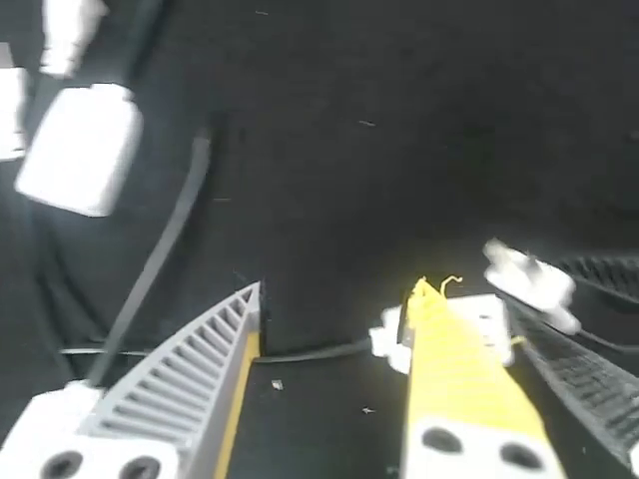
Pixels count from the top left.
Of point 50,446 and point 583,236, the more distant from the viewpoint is point 583,236.
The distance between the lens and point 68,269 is 20 cm.
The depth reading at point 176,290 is 20 cm.
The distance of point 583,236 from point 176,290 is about 19 cm.
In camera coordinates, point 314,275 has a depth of 21 cm.
